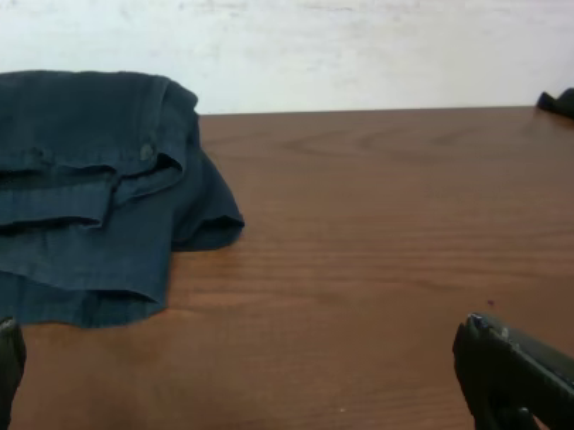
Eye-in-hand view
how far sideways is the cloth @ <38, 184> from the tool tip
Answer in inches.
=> 6.3 to the left
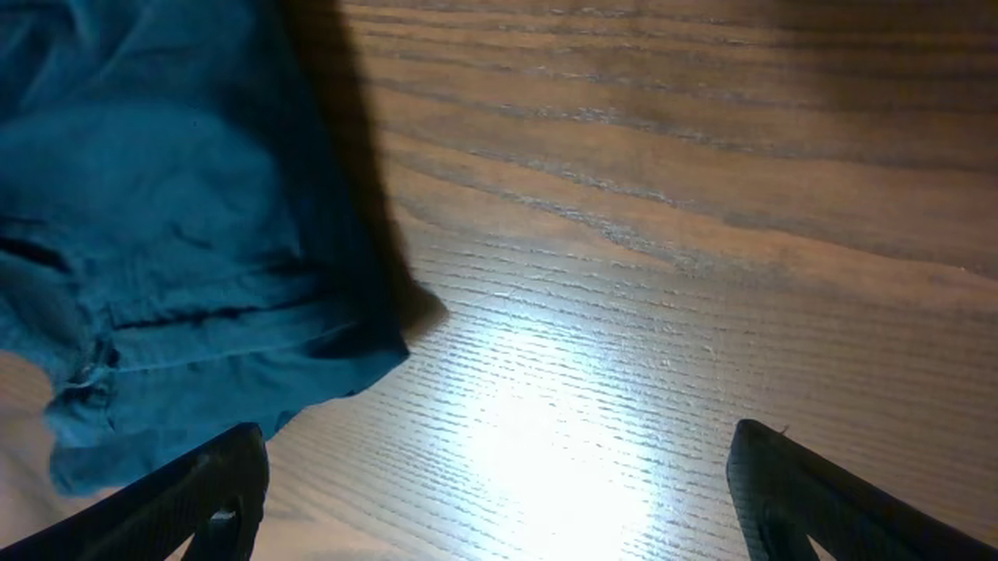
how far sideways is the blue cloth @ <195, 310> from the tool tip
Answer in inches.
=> 5.0 to the left
